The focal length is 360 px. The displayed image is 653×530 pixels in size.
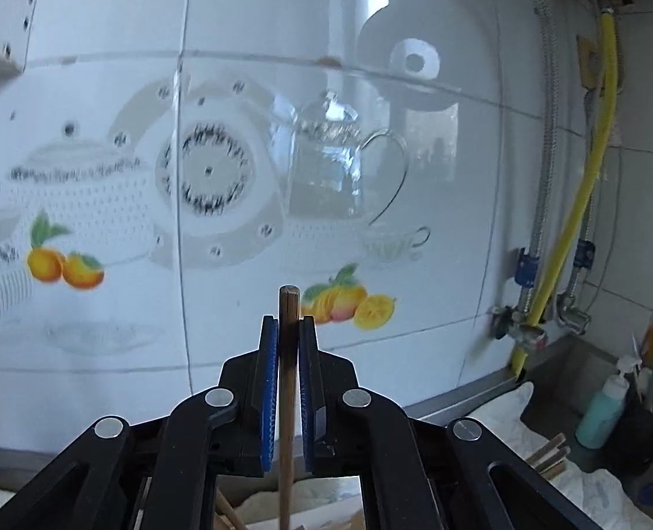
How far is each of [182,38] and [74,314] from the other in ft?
0.755

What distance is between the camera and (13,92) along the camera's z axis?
16.1 centimetres

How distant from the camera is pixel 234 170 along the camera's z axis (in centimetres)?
25.4

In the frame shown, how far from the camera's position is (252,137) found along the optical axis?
252 millimetres

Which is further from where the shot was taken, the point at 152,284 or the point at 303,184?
the point at 303,184

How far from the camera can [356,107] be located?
279mm

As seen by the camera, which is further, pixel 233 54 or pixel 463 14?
pixel 463 14

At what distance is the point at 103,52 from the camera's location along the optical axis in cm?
18.5

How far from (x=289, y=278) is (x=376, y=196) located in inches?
4.08

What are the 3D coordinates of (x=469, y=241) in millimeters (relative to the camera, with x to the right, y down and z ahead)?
(159, -23, 378)

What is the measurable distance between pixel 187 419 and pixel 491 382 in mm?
505

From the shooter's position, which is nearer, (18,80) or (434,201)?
(18,80)

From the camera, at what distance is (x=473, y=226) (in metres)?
0.374

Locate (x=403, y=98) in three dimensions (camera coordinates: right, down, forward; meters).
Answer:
(0.072, -0.148, 0.294)

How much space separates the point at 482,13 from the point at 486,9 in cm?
1.1

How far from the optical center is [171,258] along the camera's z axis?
0.254 meters

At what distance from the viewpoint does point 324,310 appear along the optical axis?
325 millimetres

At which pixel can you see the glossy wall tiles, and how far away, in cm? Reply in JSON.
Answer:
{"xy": [363, 34], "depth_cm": 26.0}
